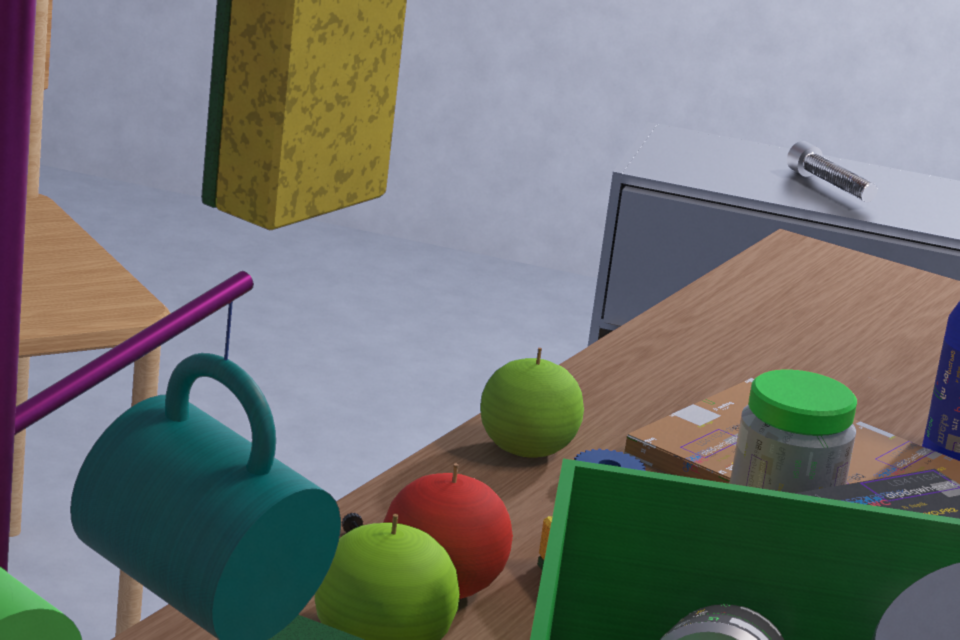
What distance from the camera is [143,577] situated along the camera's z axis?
100.3 centimetres

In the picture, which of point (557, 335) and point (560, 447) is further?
point (557, 335)

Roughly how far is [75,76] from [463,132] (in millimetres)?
716

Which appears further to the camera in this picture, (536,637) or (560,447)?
(560,447)

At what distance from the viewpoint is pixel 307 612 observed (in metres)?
1.272

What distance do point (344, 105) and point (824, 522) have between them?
0.450 m

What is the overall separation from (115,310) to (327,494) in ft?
5.587

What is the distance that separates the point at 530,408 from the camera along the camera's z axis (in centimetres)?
144.4

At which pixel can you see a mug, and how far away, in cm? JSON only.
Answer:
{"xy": [207, 508], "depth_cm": 98.0}

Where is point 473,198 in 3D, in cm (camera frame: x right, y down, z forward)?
(-1.1, -21.0, 424.8)

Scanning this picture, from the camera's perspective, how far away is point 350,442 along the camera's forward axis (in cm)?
351.0

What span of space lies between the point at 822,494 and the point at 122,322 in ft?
4.821

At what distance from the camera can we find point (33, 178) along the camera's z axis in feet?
9.689

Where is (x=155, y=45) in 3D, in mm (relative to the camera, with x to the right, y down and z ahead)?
(-569, -481, 4303)

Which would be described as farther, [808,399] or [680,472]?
[680,472]

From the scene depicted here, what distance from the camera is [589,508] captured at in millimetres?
1200

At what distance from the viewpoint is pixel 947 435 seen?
4.995 feet

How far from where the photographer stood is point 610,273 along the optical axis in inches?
93.30
